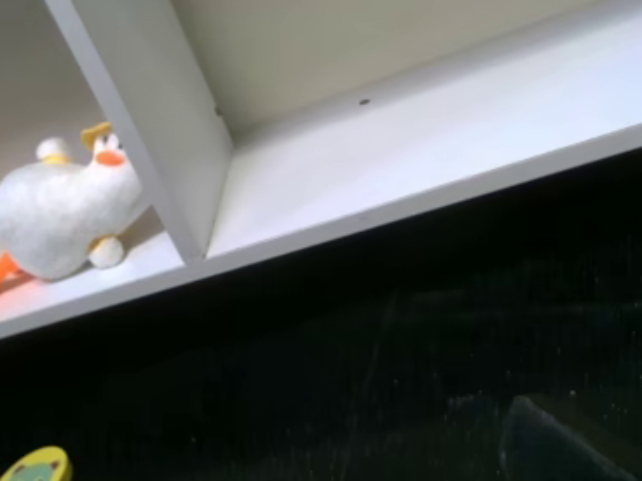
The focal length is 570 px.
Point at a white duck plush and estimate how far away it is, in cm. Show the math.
Position in the image: (67, 204)
Opposite edges: (23, 167), (57, 277)
Size in the image = √((57 - 23)² + (277 - 167)²) = 115 px
Physical size ≈ 7.5 cm
Depth = focal length × physical size / size in the image = 570 × 7.5 / 115 = 37.2 cm
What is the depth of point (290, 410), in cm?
33.1
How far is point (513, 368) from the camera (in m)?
0.29
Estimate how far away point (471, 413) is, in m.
0.28
